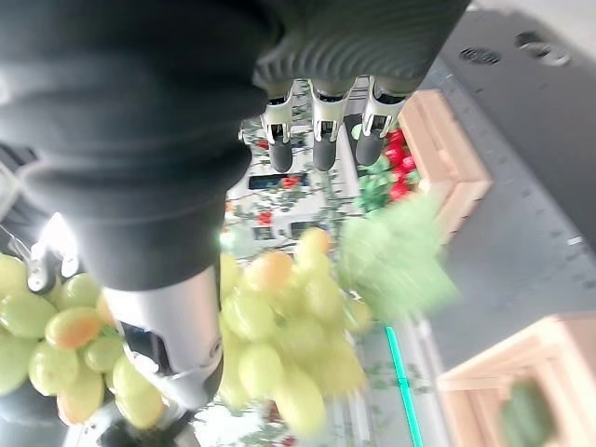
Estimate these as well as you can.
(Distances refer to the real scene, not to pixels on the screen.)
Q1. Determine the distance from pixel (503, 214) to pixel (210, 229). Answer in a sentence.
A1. As the crow flies, pixel (503, 214) to pixel (210, 229) is 64.7 centimeters.

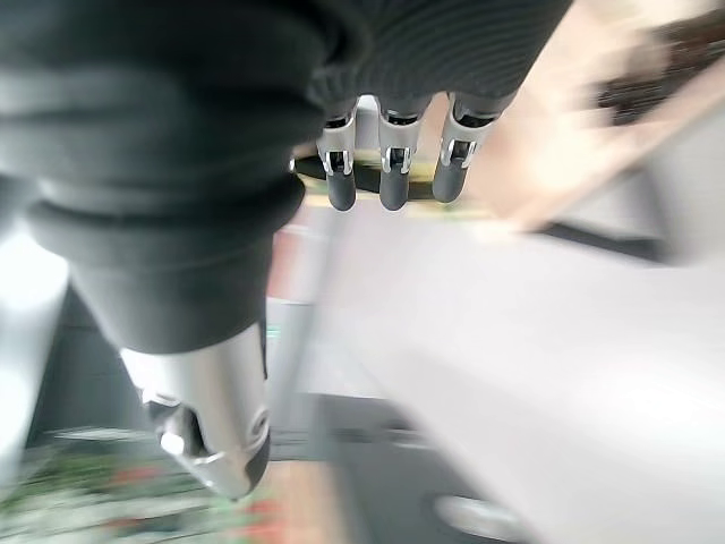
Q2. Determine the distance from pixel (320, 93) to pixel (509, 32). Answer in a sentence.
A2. As the crow flies, pixel (320, 93) to pixel (509, 32) is 4.0 centimeters.

